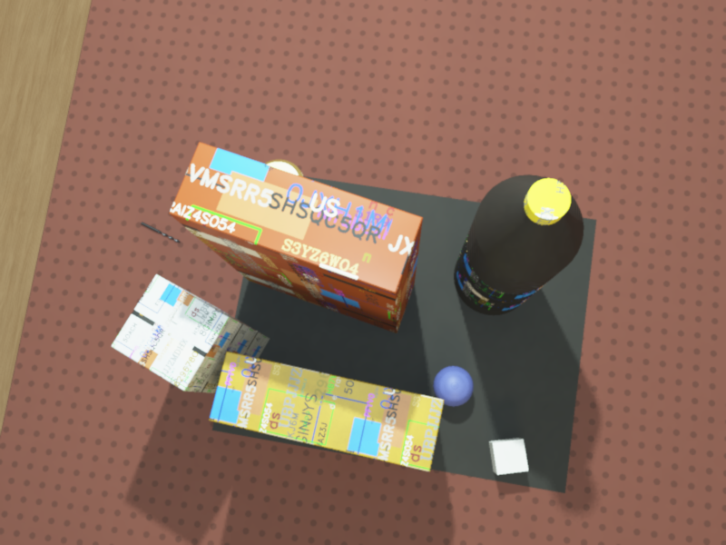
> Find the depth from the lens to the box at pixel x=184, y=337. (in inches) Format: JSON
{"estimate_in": 24.2}
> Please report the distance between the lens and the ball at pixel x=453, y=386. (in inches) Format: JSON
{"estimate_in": 29.5}
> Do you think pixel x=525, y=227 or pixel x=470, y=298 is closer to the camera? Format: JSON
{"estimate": "pixel x=525, y=227"}
